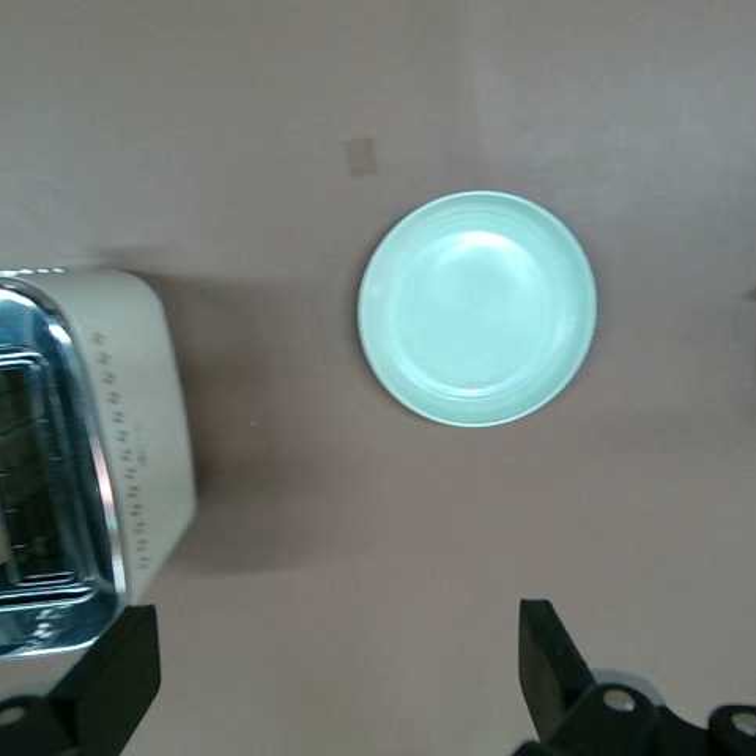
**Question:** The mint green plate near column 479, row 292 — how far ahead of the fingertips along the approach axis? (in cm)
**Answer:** 37.7 cm

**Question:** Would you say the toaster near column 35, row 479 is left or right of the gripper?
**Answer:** left

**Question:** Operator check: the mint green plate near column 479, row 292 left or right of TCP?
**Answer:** right

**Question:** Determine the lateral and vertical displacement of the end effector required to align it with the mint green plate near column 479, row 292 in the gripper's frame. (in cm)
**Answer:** 9.5 cm right; 11.0 cm up

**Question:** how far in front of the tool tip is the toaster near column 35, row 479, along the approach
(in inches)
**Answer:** 9.4 in

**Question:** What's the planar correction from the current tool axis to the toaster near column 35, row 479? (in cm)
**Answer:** 22.1 cm left; 2.2 cm down

